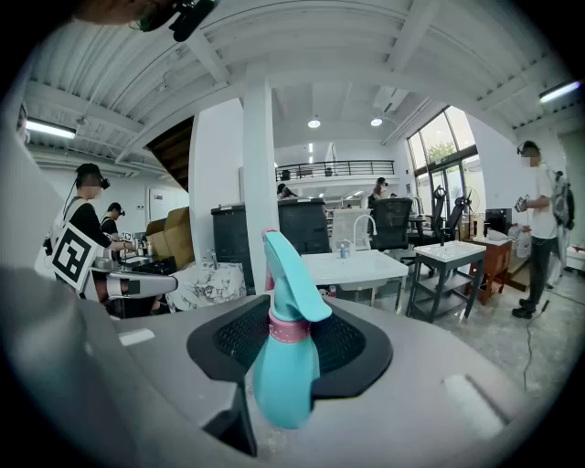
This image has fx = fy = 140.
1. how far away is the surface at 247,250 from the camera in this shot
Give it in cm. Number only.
140
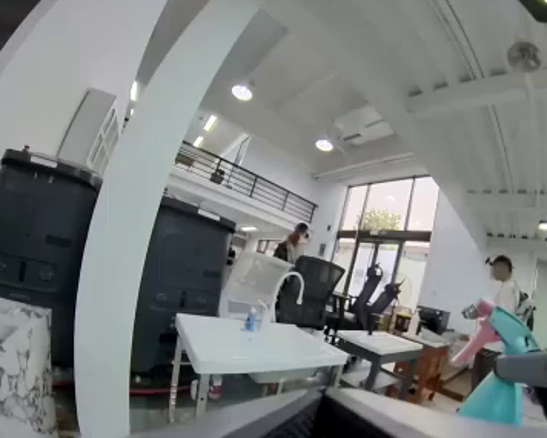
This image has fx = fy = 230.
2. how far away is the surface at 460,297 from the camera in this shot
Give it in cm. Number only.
364
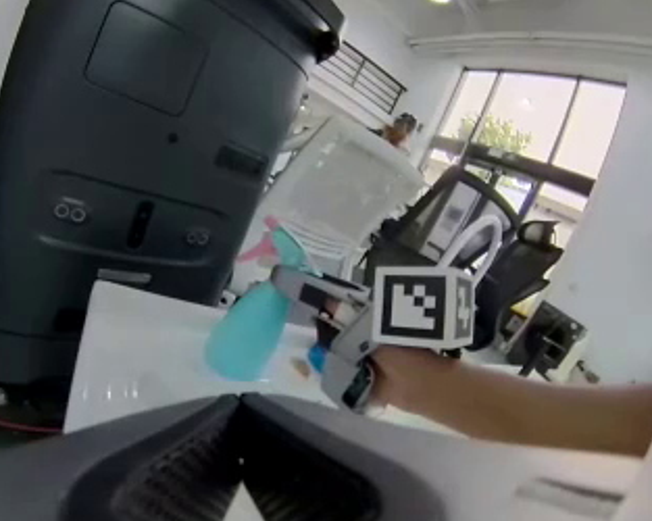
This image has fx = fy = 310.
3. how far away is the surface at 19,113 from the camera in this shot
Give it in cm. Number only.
25
